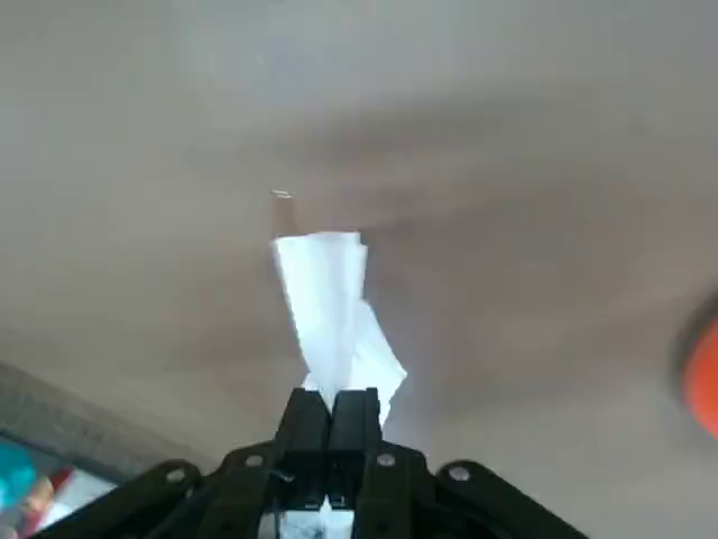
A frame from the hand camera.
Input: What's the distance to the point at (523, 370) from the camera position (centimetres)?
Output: ~37 cm.
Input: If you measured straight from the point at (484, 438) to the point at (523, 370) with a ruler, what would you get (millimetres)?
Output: ~83 mm.
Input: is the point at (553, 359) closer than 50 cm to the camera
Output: Yep.
